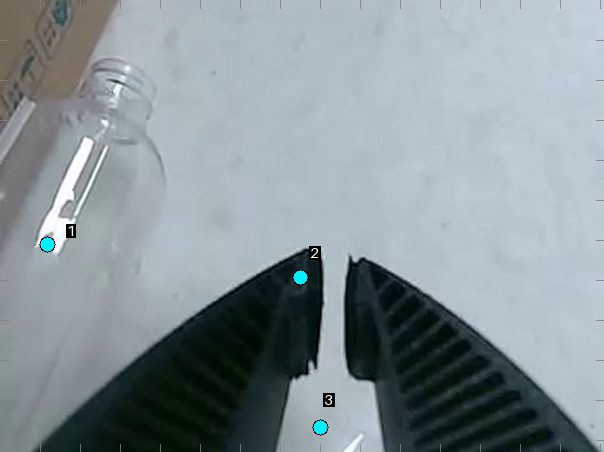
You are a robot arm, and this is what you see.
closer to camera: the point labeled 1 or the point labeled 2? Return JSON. {"value": "point labeled 2"}
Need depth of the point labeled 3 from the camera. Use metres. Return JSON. {"value_m": 0.171}
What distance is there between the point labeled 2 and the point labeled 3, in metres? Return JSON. {"value_m": 0.052}
